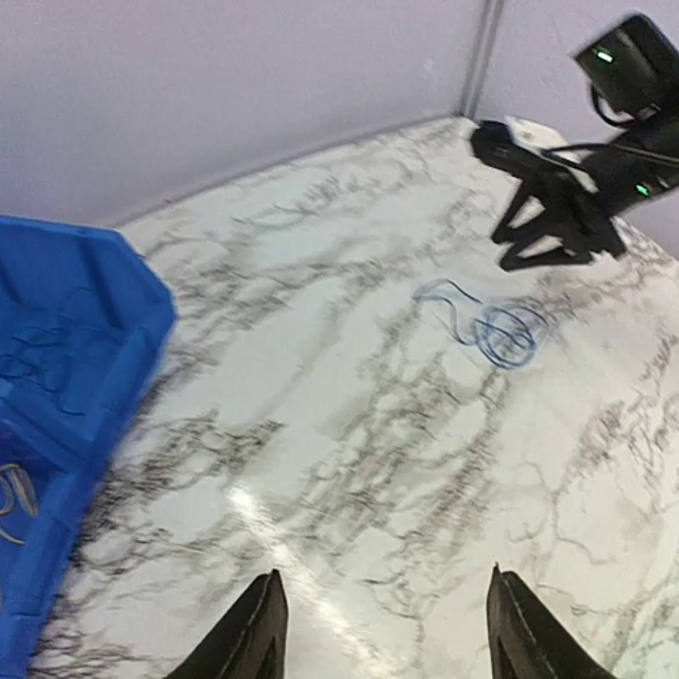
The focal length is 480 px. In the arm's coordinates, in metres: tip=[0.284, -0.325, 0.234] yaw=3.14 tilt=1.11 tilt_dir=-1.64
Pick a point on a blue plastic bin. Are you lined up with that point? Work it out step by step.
Blue plastic bin: pixel (44, 307)
Where the gripper would land if lowered vertically: (340, 649)
Offset right in the image ≈ -0.303 m
Offset up in the image ≈ 0.257 m
Image right, in the arm's axes = (cos(yaw), sin(yaw)) = (cos(3.14), sin(3.14)) = (-1.000, 0.002)
Image up, in the arm's axes = (-sin(yaw), cos(yaw)) = (-0.002, -1.000)
Move = offset right × image right + offset up × image up = -0.303 × (-1.000, 0.002) + 0.257 × (-0.002, -1.000) = (0.302, -0.258) m
New position = tip + move = (0.284, -0.325) + (0.302, -0.258) = (0.586, -0.583) m
Length of the move = √(0.302² + (-0.258)²) = 0.397 m
Lined up (within 0.02 m)? 0.397 ≥ 0.02, so no
